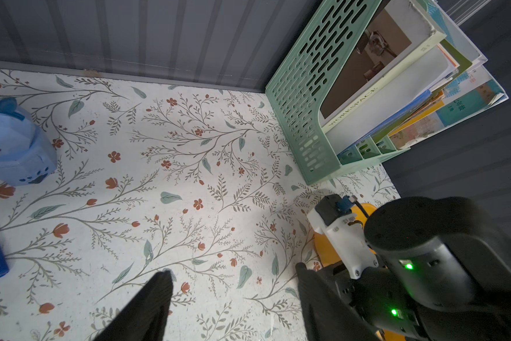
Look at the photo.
Query: Lateral offset, tool tip to the green organiser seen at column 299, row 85?
a: 14 centimeters right
b: 14 centimeters left
Result: a
Query: Depth reading at the green organiser?
a: 40 centimeters
b: 65 centimeters
c: 104 centimeters
Result: a
Query: In the wrist camera, up or down from the end effector centerline, how far is the green organiser?
a: 5 centimeters up
b: 5 centimeters down
Result: a
